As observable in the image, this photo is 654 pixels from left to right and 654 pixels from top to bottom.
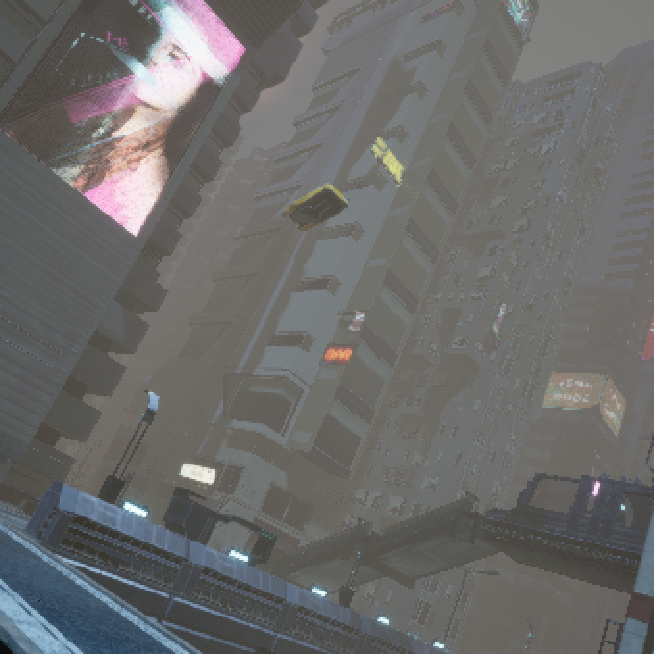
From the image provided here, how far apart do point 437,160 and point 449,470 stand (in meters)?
30.8

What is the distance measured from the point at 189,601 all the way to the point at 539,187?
67.3 m

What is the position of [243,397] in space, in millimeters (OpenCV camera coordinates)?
(-7580, 6627, 55491)

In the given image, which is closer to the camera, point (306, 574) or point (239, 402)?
point (306, 574)

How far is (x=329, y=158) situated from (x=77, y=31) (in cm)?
2738

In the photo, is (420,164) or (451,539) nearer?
(451,539)

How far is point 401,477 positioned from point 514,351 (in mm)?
18656

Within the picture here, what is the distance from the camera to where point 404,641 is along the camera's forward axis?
33079 millimetres

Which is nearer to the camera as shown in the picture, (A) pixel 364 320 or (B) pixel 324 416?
(B) pixel 324 416

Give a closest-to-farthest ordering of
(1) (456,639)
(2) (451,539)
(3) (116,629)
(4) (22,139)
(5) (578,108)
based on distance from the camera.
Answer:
(3) (116,629), (2) (451,539), (4) (22,139), (1) (456,639), (5) (578,108)

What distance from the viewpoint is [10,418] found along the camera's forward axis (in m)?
29.1

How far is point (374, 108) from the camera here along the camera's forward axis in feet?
226

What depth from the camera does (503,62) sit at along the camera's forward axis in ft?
235

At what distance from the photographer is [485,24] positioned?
69922 mm

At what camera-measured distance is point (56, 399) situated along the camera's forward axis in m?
33.5

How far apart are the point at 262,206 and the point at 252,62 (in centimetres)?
3143

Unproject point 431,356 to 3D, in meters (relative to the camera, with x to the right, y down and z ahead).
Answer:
(11.76, 3.68, 69.03)

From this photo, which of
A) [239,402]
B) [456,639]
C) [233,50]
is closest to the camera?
[233,50]

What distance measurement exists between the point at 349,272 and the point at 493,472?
2676 cm

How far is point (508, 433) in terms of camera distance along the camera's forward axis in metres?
66.6

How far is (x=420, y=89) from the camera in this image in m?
66.0

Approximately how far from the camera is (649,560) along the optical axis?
2492 cm

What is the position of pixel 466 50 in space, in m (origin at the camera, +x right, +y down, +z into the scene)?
(14.89, -28.94, 69.39)
